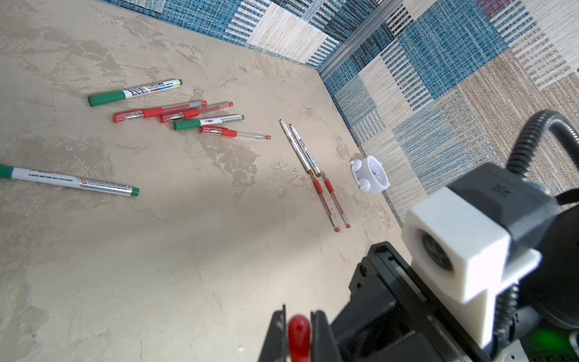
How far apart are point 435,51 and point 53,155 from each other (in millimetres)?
843

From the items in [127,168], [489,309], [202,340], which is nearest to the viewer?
[489,309]

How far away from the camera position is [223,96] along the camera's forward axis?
1.601 ft

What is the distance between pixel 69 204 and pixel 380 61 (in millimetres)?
831

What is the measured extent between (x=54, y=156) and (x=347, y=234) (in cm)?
48.9

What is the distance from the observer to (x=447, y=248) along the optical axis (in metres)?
0.091

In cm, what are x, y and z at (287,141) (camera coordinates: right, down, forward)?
(-0.3, -8.3, 56.8)

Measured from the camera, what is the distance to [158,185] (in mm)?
332

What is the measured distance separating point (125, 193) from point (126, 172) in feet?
0.098

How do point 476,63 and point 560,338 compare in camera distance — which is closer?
point 560,338

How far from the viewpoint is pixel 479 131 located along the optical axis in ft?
2.168

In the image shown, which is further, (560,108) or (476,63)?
(476,63)

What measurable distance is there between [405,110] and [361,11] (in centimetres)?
30.5

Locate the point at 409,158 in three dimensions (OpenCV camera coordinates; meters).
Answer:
(0.377, -0.066, 0.785)

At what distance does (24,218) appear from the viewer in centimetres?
23.8

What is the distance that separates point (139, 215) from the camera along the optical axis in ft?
0.990

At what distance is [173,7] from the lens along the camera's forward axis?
493 mm

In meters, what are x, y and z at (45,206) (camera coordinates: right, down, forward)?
(-0.229, 0.023, 0.251)

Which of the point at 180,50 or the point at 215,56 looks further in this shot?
the point at 215,56

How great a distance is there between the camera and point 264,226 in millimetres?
416

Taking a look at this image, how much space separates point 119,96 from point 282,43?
499mm

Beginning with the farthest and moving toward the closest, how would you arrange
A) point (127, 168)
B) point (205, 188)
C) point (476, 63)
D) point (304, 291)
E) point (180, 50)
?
1. point (476, 63)
2. point (180, 50)
3. point (304, 291)
4. point (205, 188)
5. point (127, 168)

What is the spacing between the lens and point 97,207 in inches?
10.95
